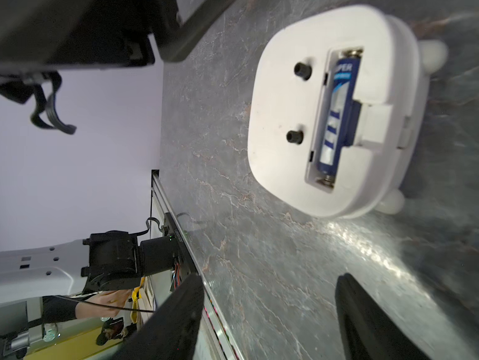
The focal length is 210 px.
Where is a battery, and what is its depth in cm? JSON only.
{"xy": [343, 113], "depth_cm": 8.9}
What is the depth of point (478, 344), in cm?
8.4
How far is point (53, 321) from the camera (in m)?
0.31
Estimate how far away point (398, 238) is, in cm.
10.6
